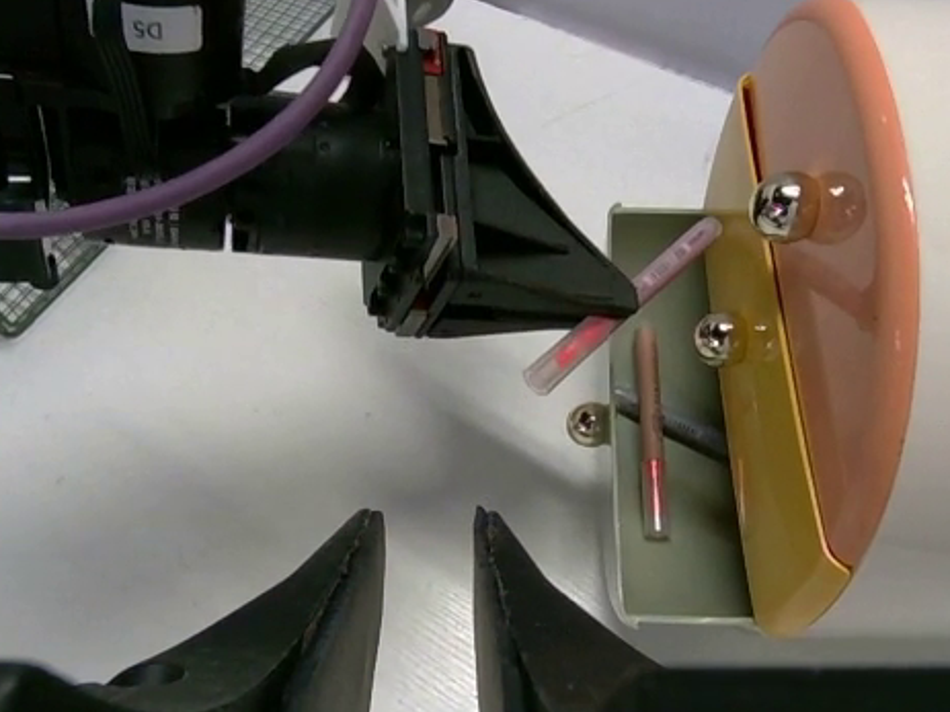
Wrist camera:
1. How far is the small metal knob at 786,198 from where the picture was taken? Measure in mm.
255 mm
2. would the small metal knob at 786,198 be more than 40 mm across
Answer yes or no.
no
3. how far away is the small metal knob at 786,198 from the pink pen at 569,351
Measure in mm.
97 mm
